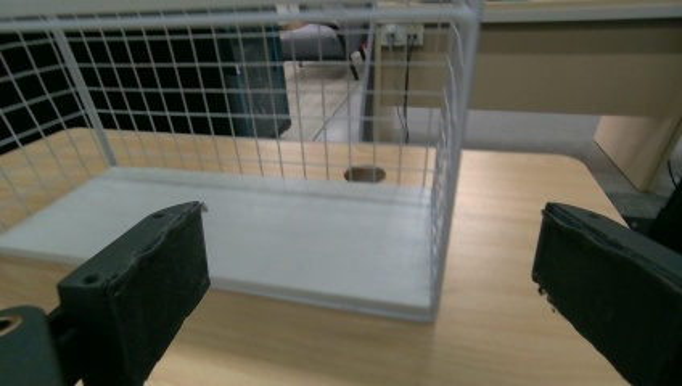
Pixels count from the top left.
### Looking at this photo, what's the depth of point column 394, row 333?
23.2 centimeters from the camera.

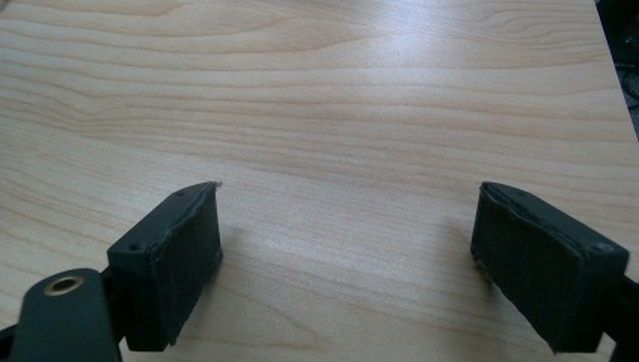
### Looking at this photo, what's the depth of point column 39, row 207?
10.8 centimeters from the camera.

